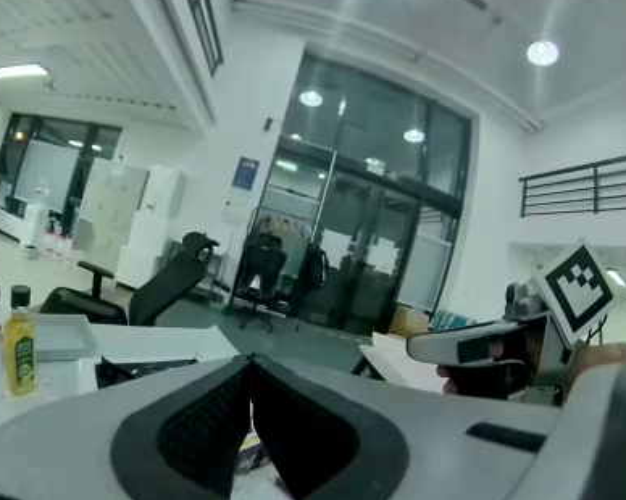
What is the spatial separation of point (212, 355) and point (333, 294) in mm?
3461

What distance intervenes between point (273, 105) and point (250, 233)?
1.988 m

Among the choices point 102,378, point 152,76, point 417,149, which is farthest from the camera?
point 417,149

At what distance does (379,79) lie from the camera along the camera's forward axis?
13.302ft

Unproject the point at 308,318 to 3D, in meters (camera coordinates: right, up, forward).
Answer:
(-0.041, -1.064, 3.799)

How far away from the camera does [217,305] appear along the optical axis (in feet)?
9.987

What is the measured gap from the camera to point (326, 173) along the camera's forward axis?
377.6 cm

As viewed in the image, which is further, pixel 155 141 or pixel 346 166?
pixel 346 166

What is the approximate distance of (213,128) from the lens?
3119mm

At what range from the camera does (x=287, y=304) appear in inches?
141.38

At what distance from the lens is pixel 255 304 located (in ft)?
9.522

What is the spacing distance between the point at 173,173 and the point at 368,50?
12.631ft

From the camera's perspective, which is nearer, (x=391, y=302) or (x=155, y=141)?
(x=155, y=141)

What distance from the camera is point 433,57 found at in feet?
11.268

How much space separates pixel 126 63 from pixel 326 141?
9.968 ft

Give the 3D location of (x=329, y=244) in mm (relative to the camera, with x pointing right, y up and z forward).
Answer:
(263, 86, 3851)

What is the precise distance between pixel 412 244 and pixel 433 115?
99.98 inches

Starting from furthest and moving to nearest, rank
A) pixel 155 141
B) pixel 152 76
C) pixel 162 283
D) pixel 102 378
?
pixel 155 141 > pixel 152 76 > pixel 162 283 > pixel 102 378

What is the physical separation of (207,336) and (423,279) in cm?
430.7

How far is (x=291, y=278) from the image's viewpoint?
144.14 inches

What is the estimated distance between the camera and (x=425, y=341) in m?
0.233

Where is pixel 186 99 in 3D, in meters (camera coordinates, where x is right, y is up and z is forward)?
(-1.283, 1.655, 2.111)
